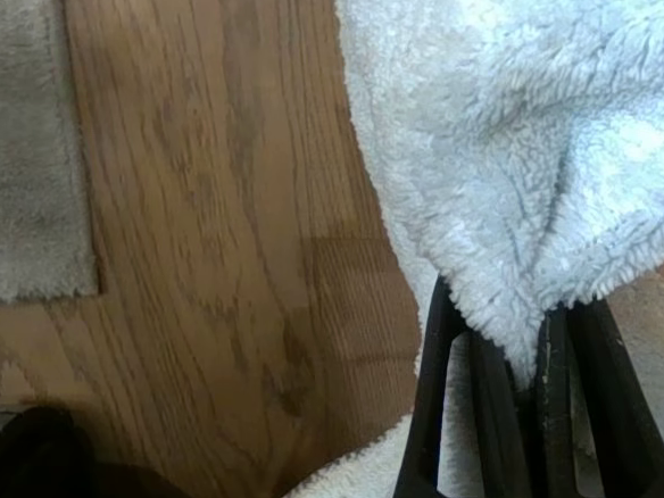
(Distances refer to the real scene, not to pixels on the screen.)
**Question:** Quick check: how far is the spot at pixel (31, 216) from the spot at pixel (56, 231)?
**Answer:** 1.7 cm

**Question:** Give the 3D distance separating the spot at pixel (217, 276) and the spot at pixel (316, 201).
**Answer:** 8.9 cm

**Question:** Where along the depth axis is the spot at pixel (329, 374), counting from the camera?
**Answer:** 52.3 cm

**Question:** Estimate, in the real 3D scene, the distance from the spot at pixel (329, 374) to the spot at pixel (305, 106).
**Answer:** 18.7 cm

